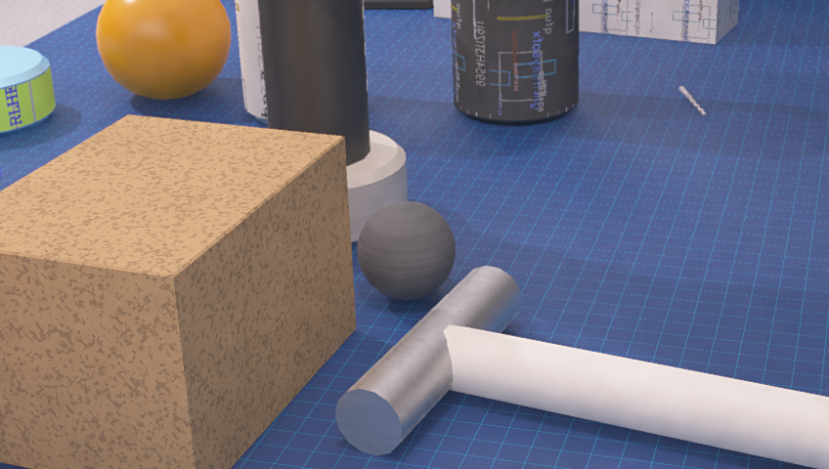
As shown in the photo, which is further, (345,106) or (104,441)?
(345,106)

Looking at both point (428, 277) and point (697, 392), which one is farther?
point (428, 277)

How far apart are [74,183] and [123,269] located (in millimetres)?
83

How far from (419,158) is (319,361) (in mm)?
237

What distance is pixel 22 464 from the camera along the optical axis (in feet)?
1.707

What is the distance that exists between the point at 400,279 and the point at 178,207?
0.425ft

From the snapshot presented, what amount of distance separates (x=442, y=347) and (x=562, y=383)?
1.90 inches

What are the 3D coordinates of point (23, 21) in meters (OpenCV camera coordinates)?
(-1.007, -0.551, 3.741)

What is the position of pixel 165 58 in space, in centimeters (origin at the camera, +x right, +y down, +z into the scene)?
(-14.8, -10.5, 86.1)

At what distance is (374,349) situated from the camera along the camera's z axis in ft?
1.947

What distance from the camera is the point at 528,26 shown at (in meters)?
0.806

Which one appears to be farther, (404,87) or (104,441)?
(404,87)

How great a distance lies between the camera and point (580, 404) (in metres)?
0.524

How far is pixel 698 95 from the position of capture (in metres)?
0.872

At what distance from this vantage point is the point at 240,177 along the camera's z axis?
0.537 metres

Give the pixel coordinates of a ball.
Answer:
[406, 250]

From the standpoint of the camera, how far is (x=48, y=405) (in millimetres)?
504

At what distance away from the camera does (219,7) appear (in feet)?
2.905
